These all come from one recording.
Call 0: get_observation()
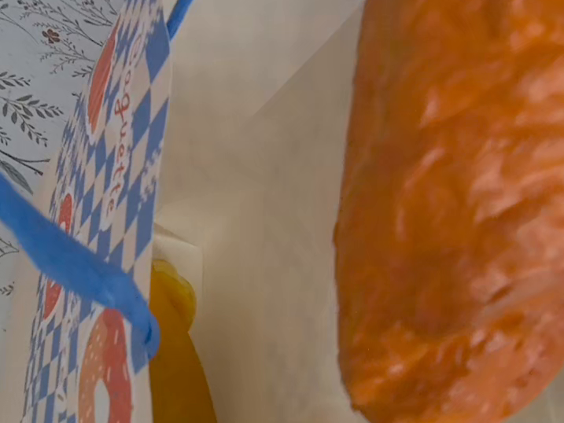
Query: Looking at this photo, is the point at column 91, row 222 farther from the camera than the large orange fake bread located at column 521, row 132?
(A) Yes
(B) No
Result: A
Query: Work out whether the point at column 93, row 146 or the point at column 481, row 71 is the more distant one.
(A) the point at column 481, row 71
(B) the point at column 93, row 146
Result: B
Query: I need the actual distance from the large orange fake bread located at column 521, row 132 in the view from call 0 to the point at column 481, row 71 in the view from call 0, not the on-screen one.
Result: 11 mm
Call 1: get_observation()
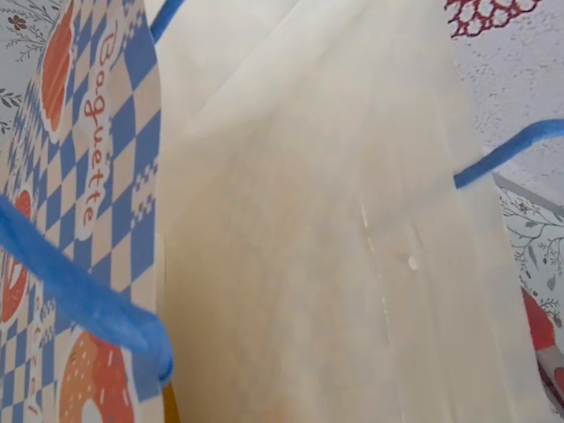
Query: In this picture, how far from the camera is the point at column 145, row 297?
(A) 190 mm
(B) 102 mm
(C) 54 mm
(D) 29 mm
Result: B
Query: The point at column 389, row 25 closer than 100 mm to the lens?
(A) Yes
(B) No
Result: B
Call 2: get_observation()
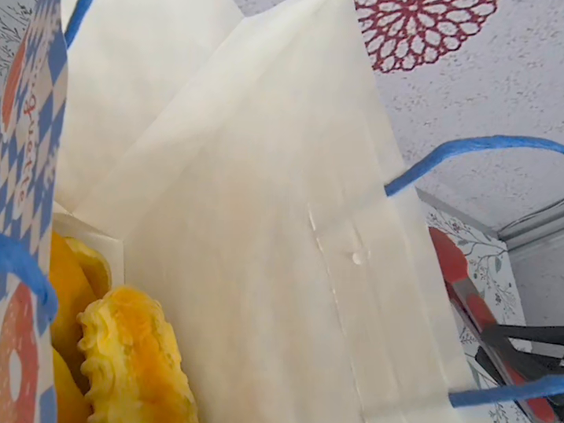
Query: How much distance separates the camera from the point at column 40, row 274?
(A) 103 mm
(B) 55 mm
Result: A
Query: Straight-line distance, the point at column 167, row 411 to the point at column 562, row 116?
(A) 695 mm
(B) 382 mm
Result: A
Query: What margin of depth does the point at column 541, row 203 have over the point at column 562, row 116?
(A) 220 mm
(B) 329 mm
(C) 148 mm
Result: C
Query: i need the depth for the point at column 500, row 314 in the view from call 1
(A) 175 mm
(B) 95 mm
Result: A
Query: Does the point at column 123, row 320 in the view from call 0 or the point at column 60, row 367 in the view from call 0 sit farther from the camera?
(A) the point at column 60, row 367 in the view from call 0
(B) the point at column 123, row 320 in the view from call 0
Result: A
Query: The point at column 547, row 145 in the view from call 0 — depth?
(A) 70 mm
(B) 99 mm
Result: B
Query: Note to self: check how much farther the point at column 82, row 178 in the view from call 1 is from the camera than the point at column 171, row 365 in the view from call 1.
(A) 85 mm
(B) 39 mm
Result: B
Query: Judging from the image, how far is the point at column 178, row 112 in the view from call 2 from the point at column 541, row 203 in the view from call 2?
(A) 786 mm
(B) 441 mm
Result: A
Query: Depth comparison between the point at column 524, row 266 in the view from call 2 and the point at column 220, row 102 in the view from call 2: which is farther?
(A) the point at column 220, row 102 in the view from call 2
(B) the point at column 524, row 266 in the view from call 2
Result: B
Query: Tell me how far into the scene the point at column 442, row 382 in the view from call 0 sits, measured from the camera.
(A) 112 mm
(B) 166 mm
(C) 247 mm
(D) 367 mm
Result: A
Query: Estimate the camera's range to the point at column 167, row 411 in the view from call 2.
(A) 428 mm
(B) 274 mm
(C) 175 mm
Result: B
